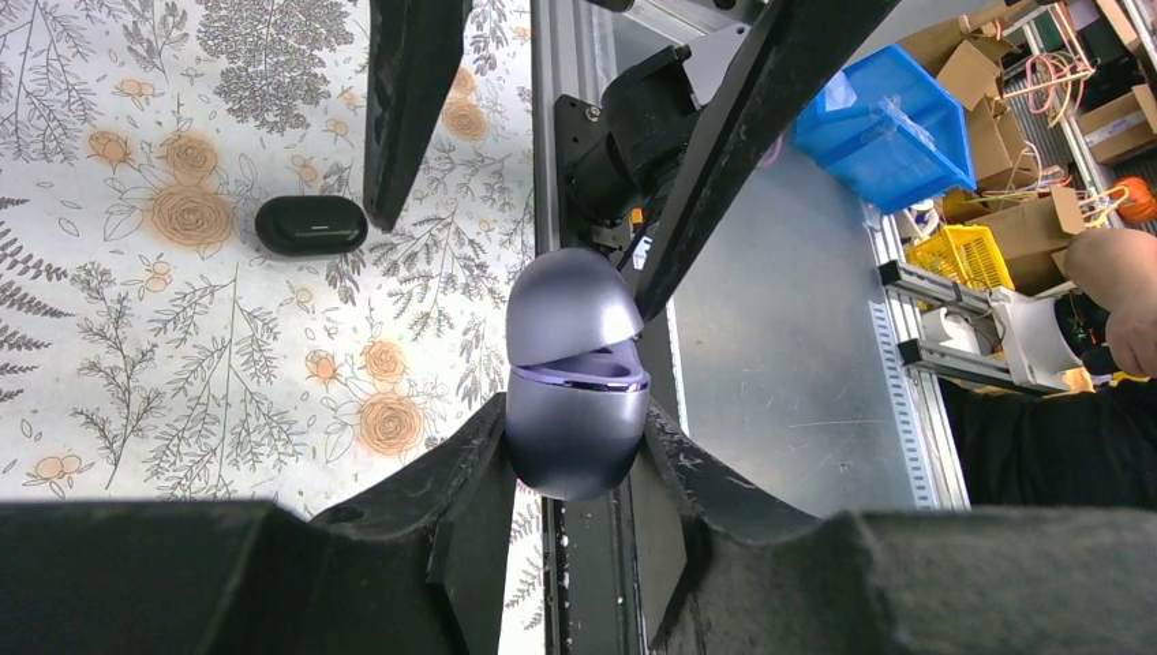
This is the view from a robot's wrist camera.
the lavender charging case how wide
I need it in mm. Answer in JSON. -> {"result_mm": 26}
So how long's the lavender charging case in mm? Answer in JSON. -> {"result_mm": 49}
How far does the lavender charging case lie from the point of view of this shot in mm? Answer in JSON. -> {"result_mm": 105}
